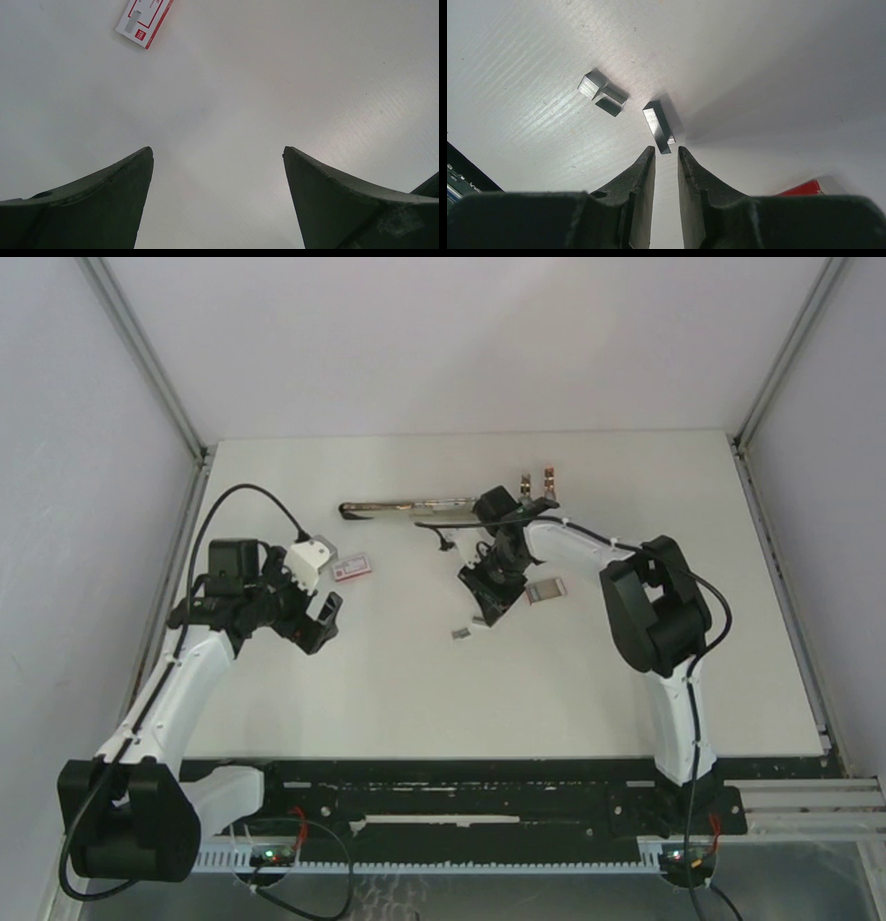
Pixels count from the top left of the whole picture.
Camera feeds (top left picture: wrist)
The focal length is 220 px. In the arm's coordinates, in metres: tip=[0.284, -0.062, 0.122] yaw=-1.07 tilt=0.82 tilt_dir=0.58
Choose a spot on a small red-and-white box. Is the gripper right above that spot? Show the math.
Small red-and-white box: pixel (142, 20)
Going straight down, the gripper lands at: (226, 134)
Gap right in the picture ≈ -0.093 m
Gap up in the picture ≈ 0.127 m
Picture right, in the arm's axes = (cos(yaw), sin(yaw)) = (cos(-1.07), sin(-1.07)) = (0.480, -0.877)
Picture up, in the arm's axes = (-sin(yaw), cos(yaw)) = (0.877, 0.480)
Move = gap right × picture right + gap up × picture up = -0.093 × (0.480, -0.877) + 0.127 × (0.877, 0.480) = (0.067, 0.143) m
New position = tip + move = (0.284, -0.062) + (0.067, 0.143) = (0.351, 0.081) m
Distance to move = √(0.067² + 0.143²) = 0.158 m
Lined up (within 0.02 m)? 0.158 ≥ 0.02, so no
